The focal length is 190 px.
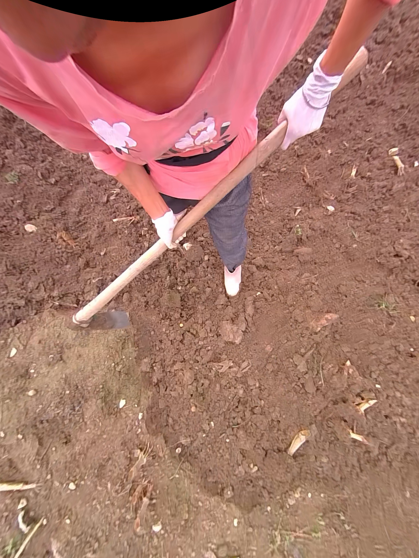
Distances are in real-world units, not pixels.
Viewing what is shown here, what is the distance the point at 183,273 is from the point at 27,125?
153.5cm

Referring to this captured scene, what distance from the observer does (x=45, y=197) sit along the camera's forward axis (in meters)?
1.261

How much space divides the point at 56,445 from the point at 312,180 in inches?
83.42

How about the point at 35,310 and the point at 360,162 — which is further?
the point at 360,162

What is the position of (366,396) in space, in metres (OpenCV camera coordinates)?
(0.805, 0.602, 0.977)

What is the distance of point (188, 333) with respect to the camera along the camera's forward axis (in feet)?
3.571

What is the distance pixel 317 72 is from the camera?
338 mm

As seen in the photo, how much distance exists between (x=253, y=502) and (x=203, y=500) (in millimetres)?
248

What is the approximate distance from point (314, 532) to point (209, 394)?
0.825 metres

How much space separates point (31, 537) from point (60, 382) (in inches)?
25.43

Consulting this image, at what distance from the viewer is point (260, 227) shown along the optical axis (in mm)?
1248

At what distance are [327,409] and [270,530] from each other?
0.614 meters

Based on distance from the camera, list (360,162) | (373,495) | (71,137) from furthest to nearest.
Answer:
(360,162) > (373,495) > (71,137)

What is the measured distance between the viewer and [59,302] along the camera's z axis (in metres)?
1.092

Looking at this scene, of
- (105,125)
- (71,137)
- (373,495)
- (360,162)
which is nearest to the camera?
(105,125)

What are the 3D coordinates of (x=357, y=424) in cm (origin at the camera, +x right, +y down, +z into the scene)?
(75.5, 74.4, 97.0)

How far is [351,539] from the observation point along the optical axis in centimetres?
91.8

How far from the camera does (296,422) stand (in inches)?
37.70

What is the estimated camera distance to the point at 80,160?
4.447 ft

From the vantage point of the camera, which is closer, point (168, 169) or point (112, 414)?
point (168, 169)

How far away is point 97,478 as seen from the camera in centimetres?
90.3

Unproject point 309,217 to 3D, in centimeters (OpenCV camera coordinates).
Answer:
(67.9, -41.8, 129.5)
